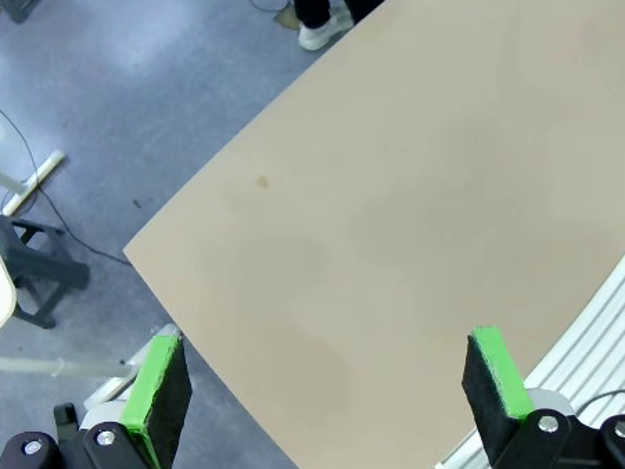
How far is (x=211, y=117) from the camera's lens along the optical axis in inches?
76.19

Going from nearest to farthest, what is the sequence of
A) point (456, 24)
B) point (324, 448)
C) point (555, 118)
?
1. point (324, 448)
2. point (555, 118)
3. point (456, 24)

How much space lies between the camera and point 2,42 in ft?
8.092

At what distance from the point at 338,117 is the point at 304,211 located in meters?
0.171

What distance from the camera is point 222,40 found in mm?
2034

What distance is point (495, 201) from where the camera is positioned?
2.373ft

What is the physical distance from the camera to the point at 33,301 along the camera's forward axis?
188.9 centimetres

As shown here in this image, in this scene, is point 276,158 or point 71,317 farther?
point 71,317

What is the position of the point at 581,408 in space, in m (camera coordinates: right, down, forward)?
(0.450, 0.300, 0.731)

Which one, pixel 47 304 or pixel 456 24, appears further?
pixel 47 304

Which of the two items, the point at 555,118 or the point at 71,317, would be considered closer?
the point at 555,118

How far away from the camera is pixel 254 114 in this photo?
1894mm

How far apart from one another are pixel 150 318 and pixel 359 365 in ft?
4.138

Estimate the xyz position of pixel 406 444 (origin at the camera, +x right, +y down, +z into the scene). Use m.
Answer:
(0.131, 0.299, 0.662)

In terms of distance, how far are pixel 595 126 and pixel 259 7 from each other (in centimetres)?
170.5

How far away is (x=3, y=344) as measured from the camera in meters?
1.906

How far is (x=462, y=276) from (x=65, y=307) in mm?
1707

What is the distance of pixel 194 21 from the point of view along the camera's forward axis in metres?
2.105

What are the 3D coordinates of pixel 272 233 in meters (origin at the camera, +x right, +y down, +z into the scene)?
(-0.063, -0.001, 0.789)

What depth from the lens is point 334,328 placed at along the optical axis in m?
0.729

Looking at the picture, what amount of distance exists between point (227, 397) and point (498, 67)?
135.0 cm

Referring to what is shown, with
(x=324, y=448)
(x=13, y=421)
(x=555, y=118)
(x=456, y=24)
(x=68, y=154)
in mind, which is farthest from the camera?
(x=68, y=154)

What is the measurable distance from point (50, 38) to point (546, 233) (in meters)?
2.652
